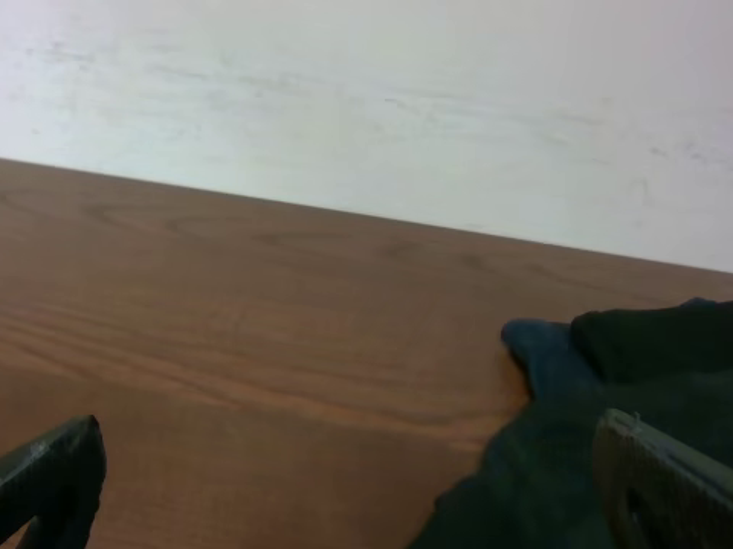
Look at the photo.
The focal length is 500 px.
The segment joining the surface at (98, 450) and the surface at (46, 253) has a length of 42.8 cm.
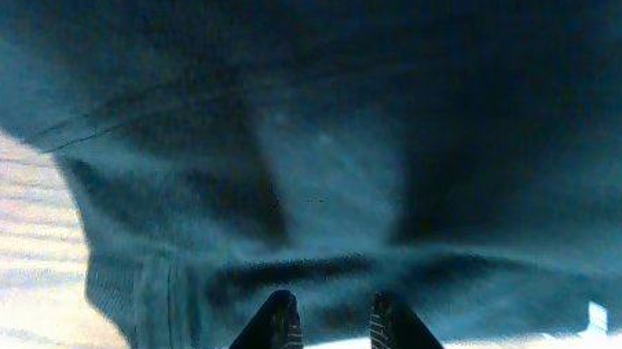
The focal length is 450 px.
The segment joining the surface at (277, 85) and the surface at (515, 179) has a length of 6.2 cm.
